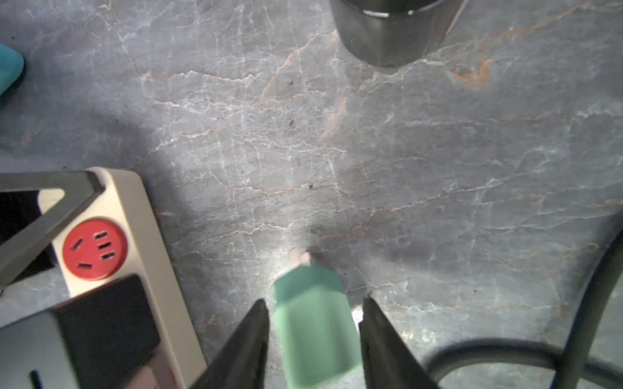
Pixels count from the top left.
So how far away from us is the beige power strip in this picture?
5.7 in, roughly.
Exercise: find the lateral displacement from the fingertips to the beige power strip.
5.0 in left, approximately.
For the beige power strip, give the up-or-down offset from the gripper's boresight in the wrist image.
A correction of 0.6 in up.
